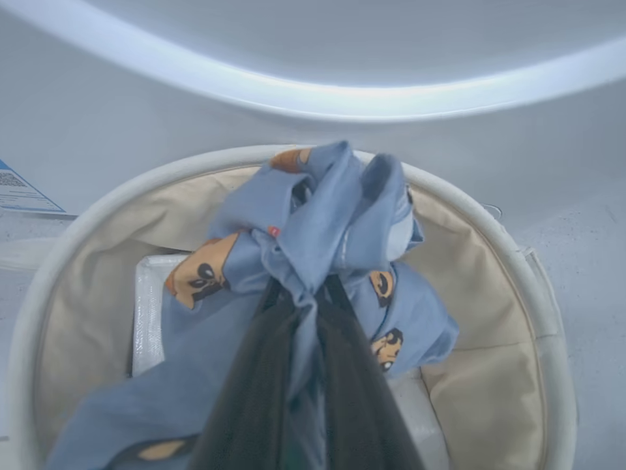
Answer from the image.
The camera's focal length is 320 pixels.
distance from the surface at x=209, y=121 to the surface at x=605, y=228 = 0.71 m.
estimated depth of the surface at x=330, y=86 = 0.19 m.
closer: the surface at x=605, y=228 or the surface at x=506, y=38 = The surface at x=506, y=38.
